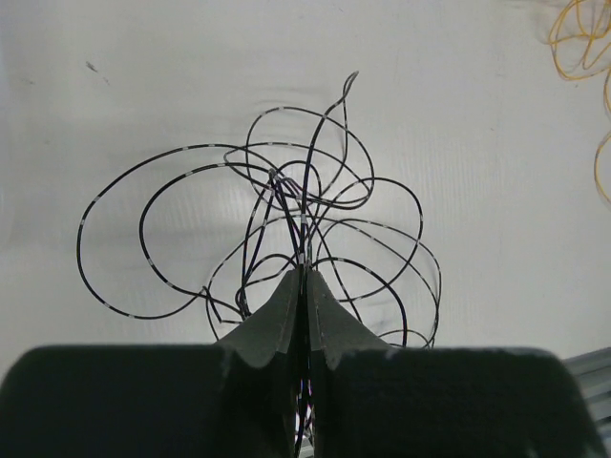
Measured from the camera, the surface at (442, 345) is 31.8 centimeters away.
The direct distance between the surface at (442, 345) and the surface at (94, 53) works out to 33.3 centimeters.
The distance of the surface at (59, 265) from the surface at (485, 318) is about 33.3 centimeters.
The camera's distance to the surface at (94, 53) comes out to 22.1 centimeters.
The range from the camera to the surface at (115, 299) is 24.2 centimeters.
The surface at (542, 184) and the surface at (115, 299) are 35.6 centimeters apart.
